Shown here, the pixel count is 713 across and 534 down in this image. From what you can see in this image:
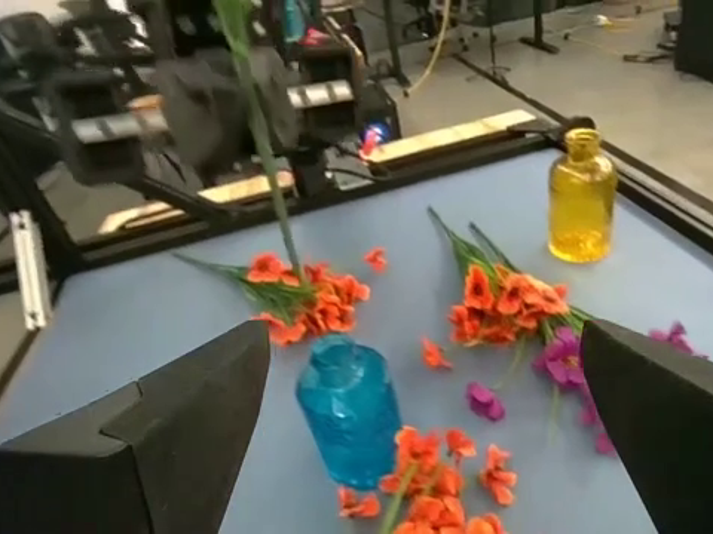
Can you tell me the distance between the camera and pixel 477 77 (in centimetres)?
396.2

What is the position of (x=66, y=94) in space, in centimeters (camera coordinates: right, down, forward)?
(-16.0, -9.6, 27.7)

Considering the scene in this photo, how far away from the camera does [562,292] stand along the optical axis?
390 millimetres

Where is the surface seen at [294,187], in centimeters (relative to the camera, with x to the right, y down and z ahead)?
(-9.1, -12.0, 73.2)

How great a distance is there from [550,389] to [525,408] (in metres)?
0.028

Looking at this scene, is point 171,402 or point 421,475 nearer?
point 171,402

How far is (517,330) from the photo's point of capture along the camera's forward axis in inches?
15.99

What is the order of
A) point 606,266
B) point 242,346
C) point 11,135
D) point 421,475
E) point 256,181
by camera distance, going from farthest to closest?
point 256,181, point 11,135, point 606,266, point 421,475, point 242,346

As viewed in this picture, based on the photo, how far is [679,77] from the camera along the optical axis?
311.2 cm

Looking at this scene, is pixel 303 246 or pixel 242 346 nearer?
pixel 242 346

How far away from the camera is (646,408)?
8.1 centimetres

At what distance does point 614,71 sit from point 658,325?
3.780 meters

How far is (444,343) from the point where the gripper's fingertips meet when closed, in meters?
0.341

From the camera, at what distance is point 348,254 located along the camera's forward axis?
0.596 meters

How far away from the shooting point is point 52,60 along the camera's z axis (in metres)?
1.659

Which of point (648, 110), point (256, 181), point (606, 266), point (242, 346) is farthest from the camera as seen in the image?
point (648, 110)

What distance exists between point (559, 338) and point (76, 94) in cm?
35.8

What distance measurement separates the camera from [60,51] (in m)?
1.683

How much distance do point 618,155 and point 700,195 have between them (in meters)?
0.533

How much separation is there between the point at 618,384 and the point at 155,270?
2.154 ft

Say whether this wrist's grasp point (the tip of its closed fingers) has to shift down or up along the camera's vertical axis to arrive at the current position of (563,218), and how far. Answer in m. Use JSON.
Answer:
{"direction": "up", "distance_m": 0.067}

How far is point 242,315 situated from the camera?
54.0 centimetres

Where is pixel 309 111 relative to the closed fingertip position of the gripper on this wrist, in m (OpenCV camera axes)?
(-0.049, -0.119, 0.210)

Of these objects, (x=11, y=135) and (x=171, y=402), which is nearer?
(x=171, y=402)

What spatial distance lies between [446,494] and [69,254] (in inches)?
24.47

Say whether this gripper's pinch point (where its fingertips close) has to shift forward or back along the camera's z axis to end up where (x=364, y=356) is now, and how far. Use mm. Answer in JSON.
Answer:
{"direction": "forward", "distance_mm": 214}

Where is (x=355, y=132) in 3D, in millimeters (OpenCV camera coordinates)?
(0, -92, 330)
